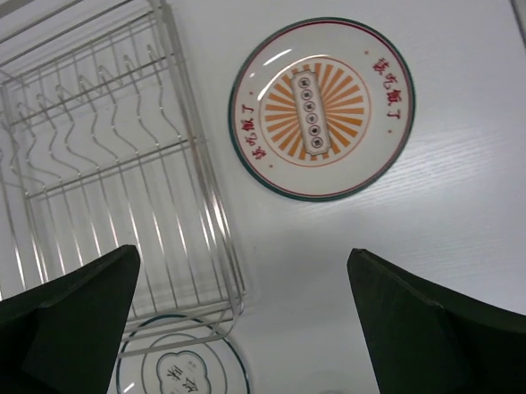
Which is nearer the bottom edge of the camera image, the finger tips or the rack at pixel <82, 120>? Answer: the finger tips
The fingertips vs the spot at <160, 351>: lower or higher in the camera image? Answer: higher
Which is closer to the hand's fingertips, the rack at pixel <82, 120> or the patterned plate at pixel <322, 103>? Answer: the patterned plate
